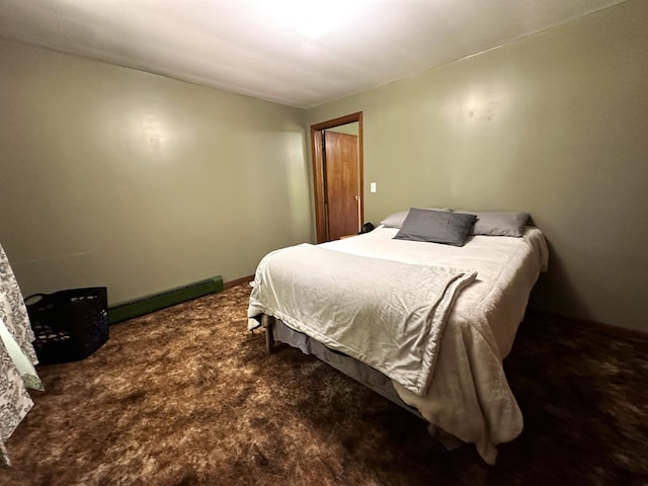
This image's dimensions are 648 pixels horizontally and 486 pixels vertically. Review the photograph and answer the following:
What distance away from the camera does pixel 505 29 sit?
2.03 m

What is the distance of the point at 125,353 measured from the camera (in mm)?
2059

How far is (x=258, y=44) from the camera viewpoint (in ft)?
6.86

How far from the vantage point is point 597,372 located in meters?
1.66

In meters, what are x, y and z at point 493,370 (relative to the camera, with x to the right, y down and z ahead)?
(0.62, 0.46, 0.96)

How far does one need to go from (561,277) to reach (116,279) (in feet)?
13.4

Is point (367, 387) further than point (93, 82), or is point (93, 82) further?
point (93, 82)

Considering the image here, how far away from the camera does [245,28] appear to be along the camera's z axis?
1881 mm

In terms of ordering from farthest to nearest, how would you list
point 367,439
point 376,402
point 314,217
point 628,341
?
point 314,217, point 628,341, point 376,402, point 367,439

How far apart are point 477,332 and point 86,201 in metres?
3.11

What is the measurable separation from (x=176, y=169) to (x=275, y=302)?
204cm

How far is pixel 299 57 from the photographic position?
2326 mm

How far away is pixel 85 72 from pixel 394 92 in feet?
9.59

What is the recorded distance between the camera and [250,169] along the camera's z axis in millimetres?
3436

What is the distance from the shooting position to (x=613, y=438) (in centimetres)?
124

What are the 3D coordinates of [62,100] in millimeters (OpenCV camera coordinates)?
(-2151, -1169, 2180)

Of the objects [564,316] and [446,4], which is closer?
[446,4]

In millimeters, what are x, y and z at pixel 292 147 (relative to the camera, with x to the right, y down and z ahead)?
(-465, -1395, 3867)

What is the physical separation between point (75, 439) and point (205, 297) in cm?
177

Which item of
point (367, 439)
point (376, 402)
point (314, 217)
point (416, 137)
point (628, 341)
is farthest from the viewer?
point (314, 217)

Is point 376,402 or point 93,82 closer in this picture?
point 376,402

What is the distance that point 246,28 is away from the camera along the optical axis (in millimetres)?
1881

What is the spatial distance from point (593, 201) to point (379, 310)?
6.96ft
